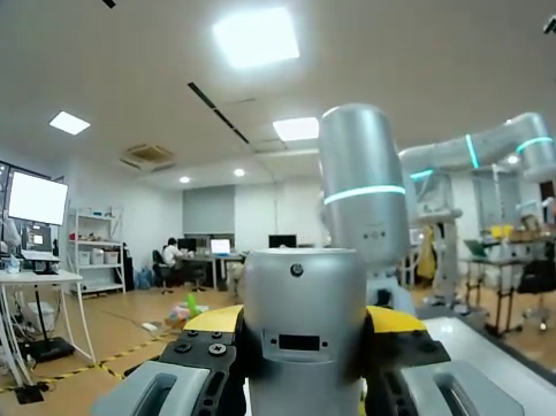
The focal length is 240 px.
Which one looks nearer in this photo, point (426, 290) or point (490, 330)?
point (490, 330)

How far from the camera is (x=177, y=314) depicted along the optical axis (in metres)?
2.264

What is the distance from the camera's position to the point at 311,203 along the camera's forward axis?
5.313 meters

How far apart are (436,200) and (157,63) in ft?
9.770

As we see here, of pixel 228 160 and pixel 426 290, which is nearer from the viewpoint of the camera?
pixel 426 290

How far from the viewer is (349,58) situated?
1895mm

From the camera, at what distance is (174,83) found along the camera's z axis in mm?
2185

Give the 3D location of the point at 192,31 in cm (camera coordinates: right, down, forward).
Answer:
(-75.5, -142.7, 153.0)

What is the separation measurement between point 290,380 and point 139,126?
146.40 inches

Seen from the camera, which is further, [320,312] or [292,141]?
[292,141]

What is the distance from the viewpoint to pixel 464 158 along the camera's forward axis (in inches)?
21.87

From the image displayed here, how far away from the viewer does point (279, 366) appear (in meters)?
0.077

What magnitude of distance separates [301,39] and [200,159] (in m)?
3.162

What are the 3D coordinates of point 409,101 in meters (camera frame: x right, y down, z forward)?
(1.582, -1.327, 2.485)

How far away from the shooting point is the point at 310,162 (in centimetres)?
453.9

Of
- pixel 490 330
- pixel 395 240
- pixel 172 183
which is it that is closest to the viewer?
pixel 395 240

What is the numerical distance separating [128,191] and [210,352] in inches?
219.62

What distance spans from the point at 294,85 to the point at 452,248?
2325 mm

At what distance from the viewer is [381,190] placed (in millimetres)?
238

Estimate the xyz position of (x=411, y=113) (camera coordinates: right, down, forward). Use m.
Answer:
(1.757, -1.287, 2.738)

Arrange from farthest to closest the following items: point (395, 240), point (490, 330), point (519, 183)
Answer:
point (519, 183) > point (490, 330) > point (395, 240)

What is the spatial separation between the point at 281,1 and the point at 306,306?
196.4 cm

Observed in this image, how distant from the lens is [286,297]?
0.267 feet
